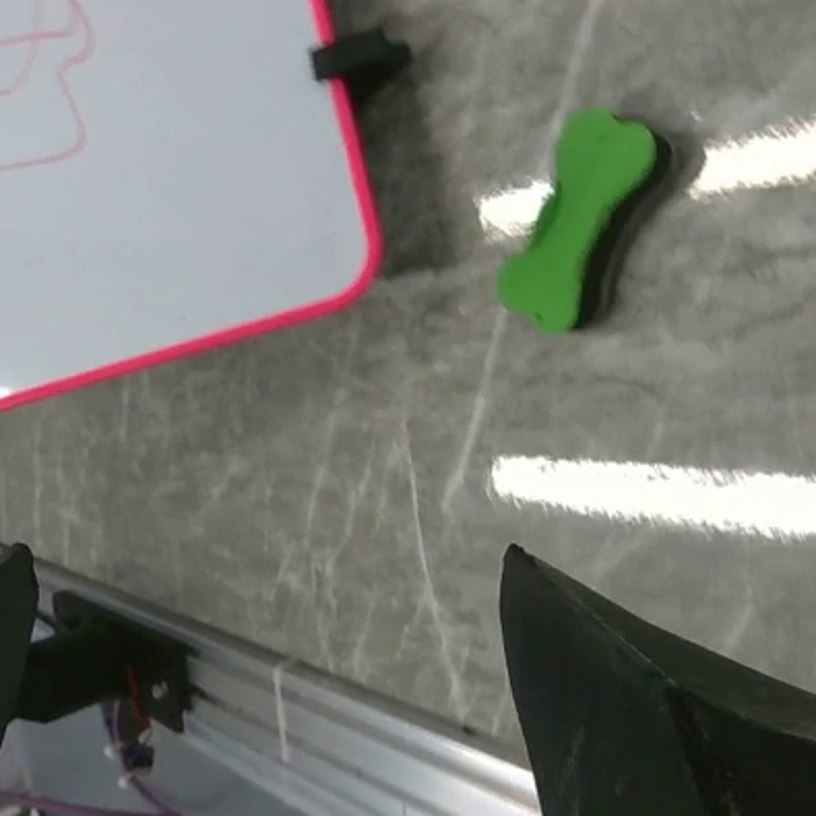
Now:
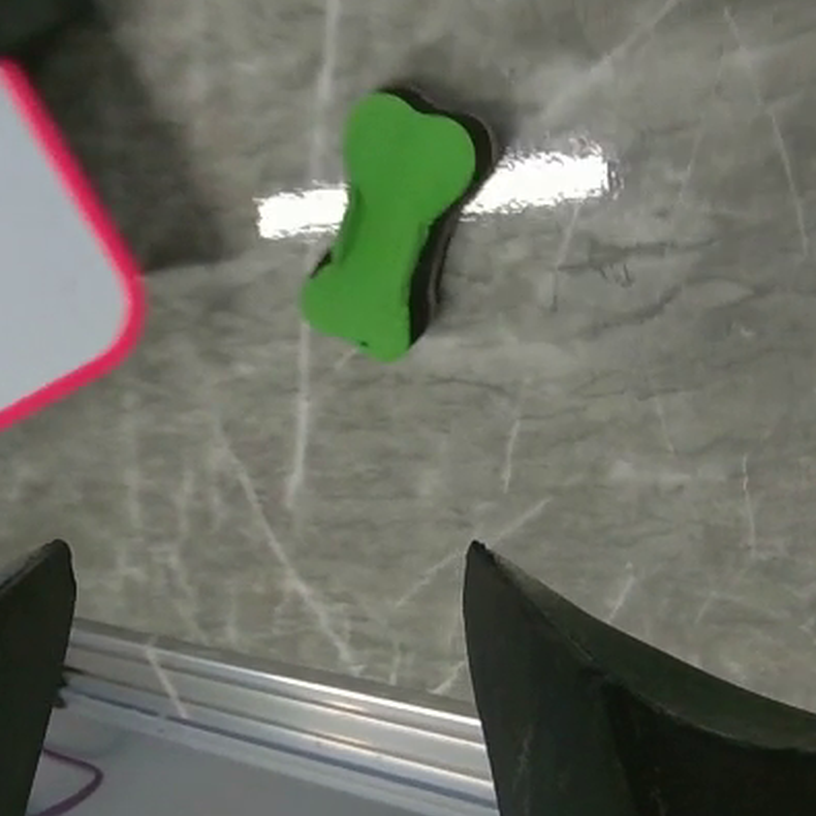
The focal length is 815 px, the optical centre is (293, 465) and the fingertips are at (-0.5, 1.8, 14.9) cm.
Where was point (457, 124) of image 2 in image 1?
[645, 128]
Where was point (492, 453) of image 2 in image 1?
[635, 455]
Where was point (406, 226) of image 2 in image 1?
[591, 209]
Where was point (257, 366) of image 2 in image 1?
[451, 364]
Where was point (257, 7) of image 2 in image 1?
[520, 66]
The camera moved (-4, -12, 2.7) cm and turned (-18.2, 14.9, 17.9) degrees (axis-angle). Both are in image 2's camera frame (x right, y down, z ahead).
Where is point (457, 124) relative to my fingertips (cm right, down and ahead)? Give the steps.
Match in image 1: (645, 128)
Lens distortion: small
With the camera's turn undone = (645, 128) rotated by (18.2, -14.9, -17.9) degrees = (286, -276)
Shift in y = -276 - 124 = -400 px
Pixels from centre = -276 - 465 = -741 px
Depth = (focal length * move down - pixels from centre * move ahead) / shift = (815 * (-12) - (-741) * 2.7) / (-400) = (-9780 - (-2000.7)) / (-400) = -7779.3 / (-400) = 19.4 cm
Right of the camera = (x - centre x) * depth / focal length = (457 - 293) * 19.4 / 815 = 3.9 cm
Down from the camera = (y - centre y) * depth / focal length = (124 - 465) * 19.4 / 815 = -8.1 cm
Offset = (right, down, depth) - fingertips = (3.9, -8.1, 19.4) - (-0.5, 1.8, 14.9) = (4.4, -9.9, 4.5) cm
Would closing now pinch that exact spot? no
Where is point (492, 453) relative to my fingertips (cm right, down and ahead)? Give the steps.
Match in image 1: (635, 455)
Lens distortion: small
With the camera's turn undone = (635, 455) rotated by (18.2, -14.9, -17.9) degrees = (363, 124)
Shift in y = 124 - 453 = -329 px
Pixels from centre = 124 - 465 = -341 px
Depth = (focal length * move down - pixels from centre * move ahead) / shift = (815 * (-12) - (-341) * 2.7) / (-329) = (-9780 - (-920.7)) / (-329) = -8859.3 / (-329) = 26.9 cm
Right of the camera = (x - centre x) * depth / focal length = (492 - 293) * 26.9 / 815 = 6.6 cm
Down from the camera = (y - centre y) * depth / focal length = (453 - 465) * 26.9 / 815 = -0.4 cm
Offset = (right, down, depth) - fingertips = (6.6, -0.4, 26.9) - (-0.5, 1.8, 14.9) = (7.1, -2.2, 12.0) cm
Would closing now pinch that exact spot? no
